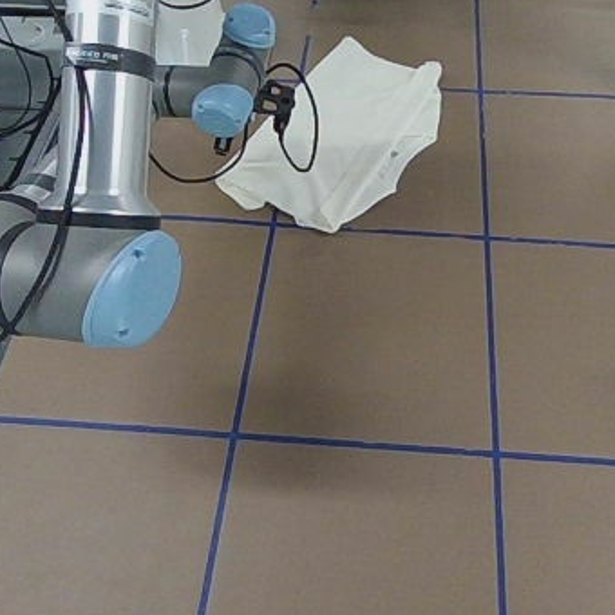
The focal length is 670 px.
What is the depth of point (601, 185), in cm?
130.8
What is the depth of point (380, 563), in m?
0.917
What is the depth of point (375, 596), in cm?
89.5
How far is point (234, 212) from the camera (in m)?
1.263
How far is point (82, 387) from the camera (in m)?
1.062
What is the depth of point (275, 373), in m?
1.079
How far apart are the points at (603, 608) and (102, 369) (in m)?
0.816
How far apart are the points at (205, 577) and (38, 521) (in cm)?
25.6
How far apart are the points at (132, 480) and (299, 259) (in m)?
0.451
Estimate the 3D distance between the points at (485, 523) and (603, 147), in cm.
79.5
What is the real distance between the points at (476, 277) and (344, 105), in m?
0.486
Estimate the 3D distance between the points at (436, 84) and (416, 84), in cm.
4.5
